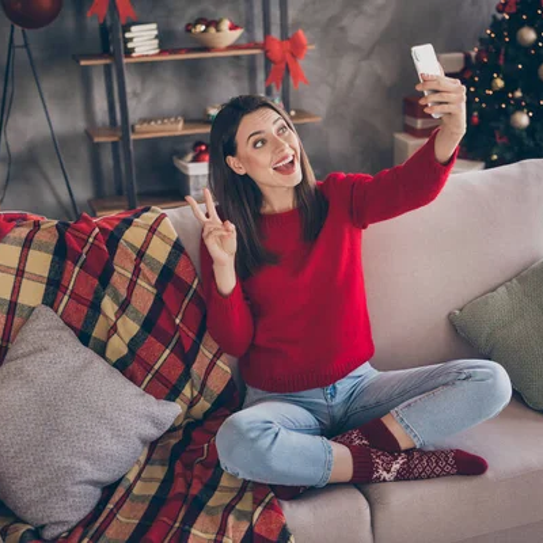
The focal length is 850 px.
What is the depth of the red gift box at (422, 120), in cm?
455.1
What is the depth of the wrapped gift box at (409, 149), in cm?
456.2
